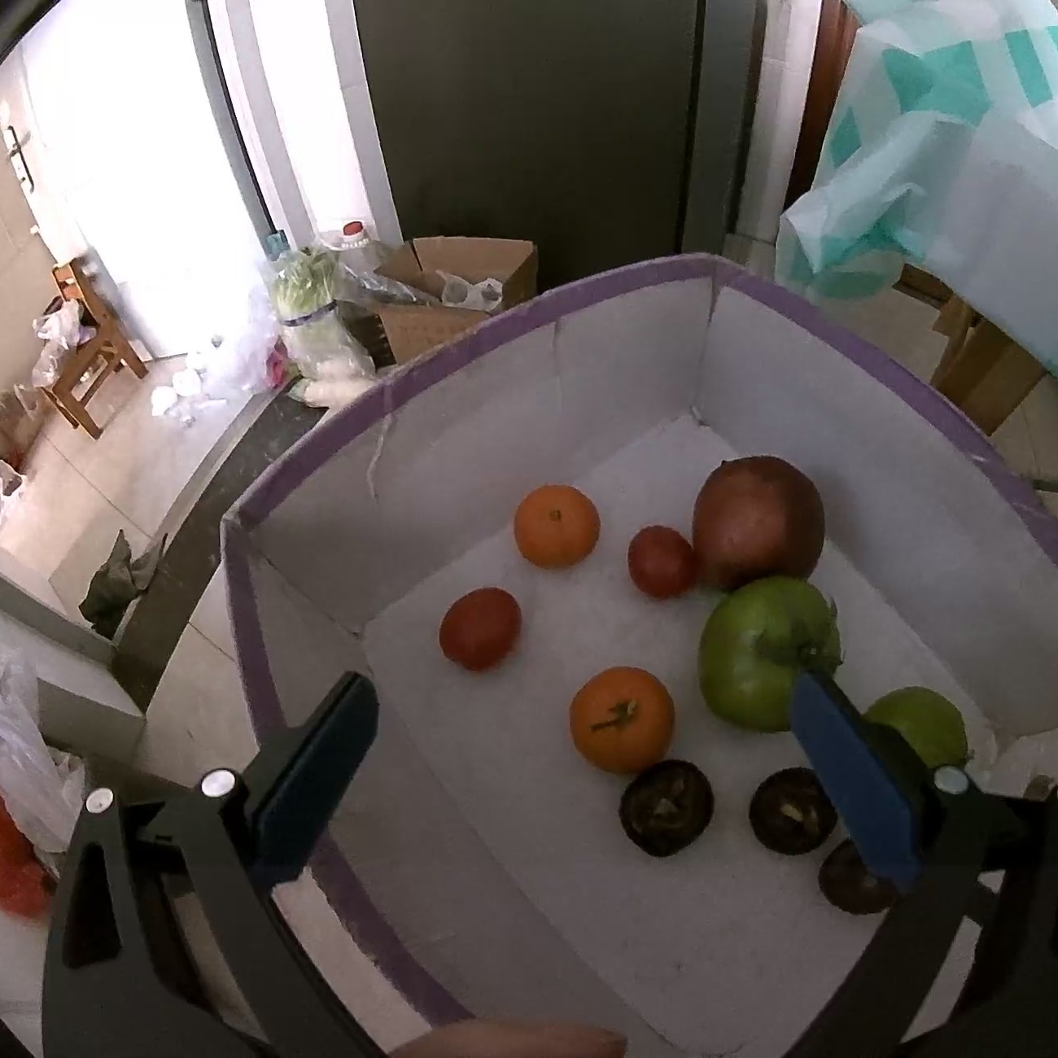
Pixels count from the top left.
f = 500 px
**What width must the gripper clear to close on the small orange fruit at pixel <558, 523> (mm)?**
Something like 43 millimeters.

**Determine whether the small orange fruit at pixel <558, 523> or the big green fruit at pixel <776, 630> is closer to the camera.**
The big green fruit is closer.

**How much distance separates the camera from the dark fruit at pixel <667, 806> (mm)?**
About 191 millimeters.

